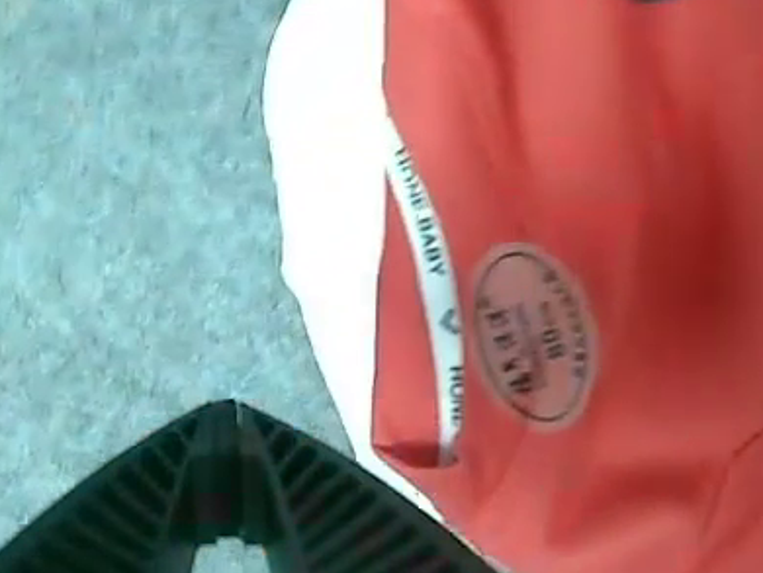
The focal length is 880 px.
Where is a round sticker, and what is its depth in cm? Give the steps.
Position in the image: (535, 327)
Edges: (527, 245), (543, 426)
Span in the image = √((543 - 527)² + (426 - 245)²) = 182 px
True span ≈ 3.5 cm
Depth = focal length · true span / span in the image = 880 · 3.5 / 182 = 16.9 cm
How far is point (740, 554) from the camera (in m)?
0.199
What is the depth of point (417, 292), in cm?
17.7
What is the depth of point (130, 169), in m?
0.236
